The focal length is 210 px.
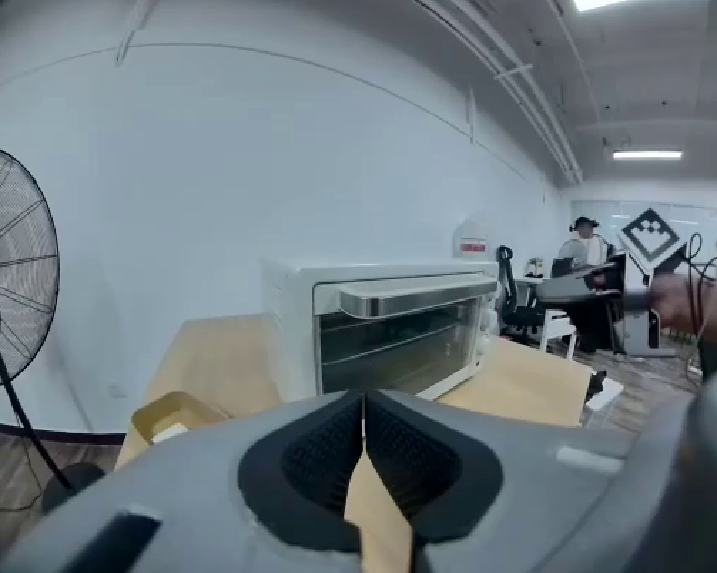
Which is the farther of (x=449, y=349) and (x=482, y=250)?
(x=482, y=250)

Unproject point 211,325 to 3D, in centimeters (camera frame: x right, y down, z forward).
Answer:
(-57.5, 15.3, 74.6)

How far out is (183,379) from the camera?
1.314 ft

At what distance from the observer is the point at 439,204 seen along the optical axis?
153.1cm

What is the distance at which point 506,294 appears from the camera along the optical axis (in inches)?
83.31

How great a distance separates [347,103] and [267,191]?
74.9cm

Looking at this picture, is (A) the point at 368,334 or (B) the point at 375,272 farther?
(A) the point at 368,334

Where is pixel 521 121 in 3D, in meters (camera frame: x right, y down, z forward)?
(2.344, -2.407, 2.207)

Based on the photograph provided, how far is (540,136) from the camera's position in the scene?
1.998 meters

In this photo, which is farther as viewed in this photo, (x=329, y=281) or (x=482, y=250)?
(x=482, y=250)

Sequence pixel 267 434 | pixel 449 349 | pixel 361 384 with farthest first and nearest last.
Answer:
pixel 449 349 > pixel 361 384 > pixel 267 434

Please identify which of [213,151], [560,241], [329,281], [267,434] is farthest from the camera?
[560,241]

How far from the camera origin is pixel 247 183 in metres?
0.888

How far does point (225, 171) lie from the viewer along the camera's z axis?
32.72 inches

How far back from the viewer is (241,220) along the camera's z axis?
2.970ft

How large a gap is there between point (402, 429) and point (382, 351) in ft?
0.802

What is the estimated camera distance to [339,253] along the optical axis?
1184mm

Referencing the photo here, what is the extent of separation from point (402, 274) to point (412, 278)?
19 mm

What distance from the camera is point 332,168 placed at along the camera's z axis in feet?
3.564

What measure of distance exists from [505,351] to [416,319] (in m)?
0.445

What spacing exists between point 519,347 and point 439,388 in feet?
1.446

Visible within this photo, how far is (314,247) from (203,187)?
0.604 meters

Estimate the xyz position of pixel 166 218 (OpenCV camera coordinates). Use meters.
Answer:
(-0.835, -0.294, 0.733)
